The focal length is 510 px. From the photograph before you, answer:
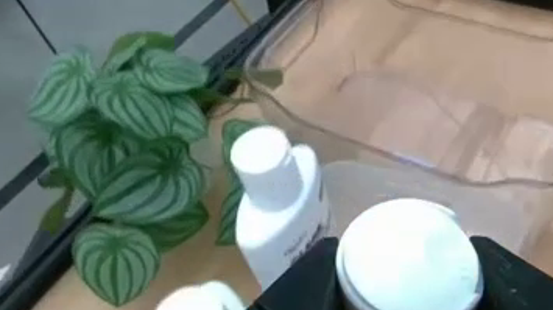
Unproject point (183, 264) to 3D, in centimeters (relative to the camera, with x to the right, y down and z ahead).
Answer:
(-7.3, 8.7, 41.6)

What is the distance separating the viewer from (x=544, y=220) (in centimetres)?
37.1

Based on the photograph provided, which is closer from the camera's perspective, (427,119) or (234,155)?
(234,155)

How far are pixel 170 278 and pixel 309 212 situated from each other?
0.687ft

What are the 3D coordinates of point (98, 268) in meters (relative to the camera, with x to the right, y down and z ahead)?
(-0.116, 0.076, 0.353)

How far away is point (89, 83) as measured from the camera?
35.5 cm

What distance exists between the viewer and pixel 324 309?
7.4 centimetres

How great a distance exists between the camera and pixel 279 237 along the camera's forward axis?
23.3 cm

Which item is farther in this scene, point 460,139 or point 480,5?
point 480,5

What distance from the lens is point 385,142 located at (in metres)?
0.459

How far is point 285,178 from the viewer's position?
0.220 meters

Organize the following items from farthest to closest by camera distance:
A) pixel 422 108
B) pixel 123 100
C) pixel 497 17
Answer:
pixel 497 17 → pixel 422 108 → pixel 123 100

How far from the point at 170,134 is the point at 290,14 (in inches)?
11.25

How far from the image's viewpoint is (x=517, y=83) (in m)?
0.475

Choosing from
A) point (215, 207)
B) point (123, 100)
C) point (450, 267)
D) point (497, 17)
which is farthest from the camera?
point (497, 17)

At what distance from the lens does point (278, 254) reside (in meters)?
0.237

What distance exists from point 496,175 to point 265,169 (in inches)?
10.76

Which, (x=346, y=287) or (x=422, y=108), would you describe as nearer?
(x=346, y=287)

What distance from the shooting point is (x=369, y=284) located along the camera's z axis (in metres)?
0.081

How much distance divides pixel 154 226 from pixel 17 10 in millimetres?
2541

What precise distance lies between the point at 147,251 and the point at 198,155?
0.089m

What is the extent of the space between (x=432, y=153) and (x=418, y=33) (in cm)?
17.7

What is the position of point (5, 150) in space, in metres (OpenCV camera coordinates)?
(-0.922, -0.014, 1.891)
